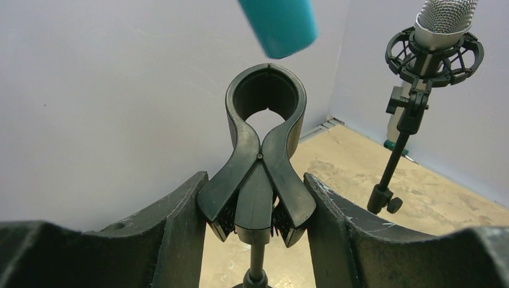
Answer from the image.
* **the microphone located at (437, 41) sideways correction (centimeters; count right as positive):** 18.1
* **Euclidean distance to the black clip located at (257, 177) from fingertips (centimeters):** 3.0
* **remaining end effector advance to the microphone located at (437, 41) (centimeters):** 17.2
